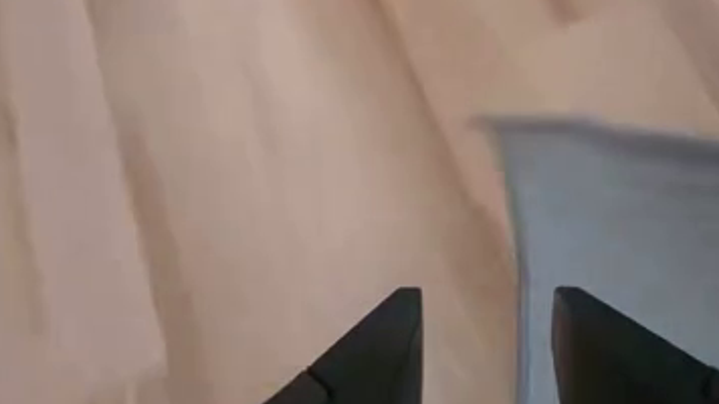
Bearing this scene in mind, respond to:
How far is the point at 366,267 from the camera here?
269 mm

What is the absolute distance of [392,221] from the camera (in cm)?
27.5

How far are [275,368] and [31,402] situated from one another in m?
0.099

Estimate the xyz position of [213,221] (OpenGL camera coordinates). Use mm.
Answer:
(-61, -8, -290)

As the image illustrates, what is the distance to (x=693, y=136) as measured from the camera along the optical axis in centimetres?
26.4

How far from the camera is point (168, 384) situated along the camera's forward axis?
0.877ft

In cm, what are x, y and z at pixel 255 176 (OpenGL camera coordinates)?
(-4.4, 1.1, -29.5)

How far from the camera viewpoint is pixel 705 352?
9.78 inches

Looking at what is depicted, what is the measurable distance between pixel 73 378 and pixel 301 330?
0.094 metres

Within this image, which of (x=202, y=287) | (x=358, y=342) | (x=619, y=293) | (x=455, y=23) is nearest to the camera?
(x=358, y=342)

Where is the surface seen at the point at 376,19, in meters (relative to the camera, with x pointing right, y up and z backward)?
(0.009, 0.088, -0.315)

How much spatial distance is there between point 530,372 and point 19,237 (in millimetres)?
227

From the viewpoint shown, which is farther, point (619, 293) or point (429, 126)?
point (429, 126)

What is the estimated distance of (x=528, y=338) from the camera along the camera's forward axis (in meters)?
0.246

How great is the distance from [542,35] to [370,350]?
249mm

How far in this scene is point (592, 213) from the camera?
26.2cm

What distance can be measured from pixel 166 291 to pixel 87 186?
6.6 cm

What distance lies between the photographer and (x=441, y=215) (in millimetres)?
272

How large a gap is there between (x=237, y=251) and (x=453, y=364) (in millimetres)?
102

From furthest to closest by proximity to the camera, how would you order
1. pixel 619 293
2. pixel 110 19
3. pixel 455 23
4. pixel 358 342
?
pixel 110 19 > pixel 455 23 > pixel 619 293 > pixel 358 342

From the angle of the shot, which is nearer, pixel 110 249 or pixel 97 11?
pixel 110 249

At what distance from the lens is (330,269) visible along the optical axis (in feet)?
0.894

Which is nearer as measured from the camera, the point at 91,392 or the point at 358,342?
the point at 358,342
